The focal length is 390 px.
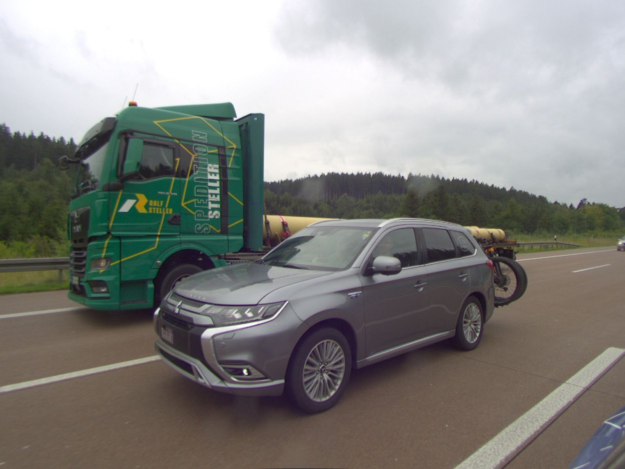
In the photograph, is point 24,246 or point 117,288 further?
point 24,246

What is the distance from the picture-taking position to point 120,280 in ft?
22.4

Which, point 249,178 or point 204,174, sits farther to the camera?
point 249,178

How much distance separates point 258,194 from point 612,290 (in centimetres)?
947

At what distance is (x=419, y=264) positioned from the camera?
472 cm

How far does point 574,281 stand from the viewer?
1199cm

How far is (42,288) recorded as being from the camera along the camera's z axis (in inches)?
372

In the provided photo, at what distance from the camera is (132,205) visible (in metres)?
6.13

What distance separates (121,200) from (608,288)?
471 inches

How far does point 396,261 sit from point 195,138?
4503 mm

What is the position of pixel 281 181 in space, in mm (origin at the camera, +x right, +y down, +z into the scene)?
(-641, -1051, 7977)

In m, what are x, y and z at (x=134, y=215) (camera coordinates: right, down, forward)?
(-2.93, -0.31, 6.31)

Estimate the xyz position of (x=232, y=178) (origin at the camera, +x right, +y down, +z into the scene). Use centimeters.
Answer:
(-152, -102, 728)

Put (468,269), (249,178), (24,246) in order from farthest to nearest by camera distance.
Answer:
(24,246) > (249,178) > (468,269)

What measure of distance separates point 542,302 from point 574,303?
70 centimetres

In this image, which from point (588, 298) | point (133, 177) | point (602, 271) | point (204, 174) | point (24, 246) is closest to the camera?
point (133, 177)

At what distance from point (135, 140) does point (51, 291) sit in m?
5.03

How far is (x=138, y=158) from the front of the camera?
6267 millimetres

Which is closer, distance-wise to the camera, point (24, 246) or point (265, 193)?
point (265, 193)

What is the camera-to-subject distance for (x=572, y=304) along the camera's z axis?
8.17 meters

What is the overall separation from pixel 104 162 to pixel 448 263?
6.89 metres

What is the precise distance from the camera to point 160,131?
6.45 metres

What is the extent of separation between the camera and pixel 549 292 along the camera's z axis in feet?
32.1
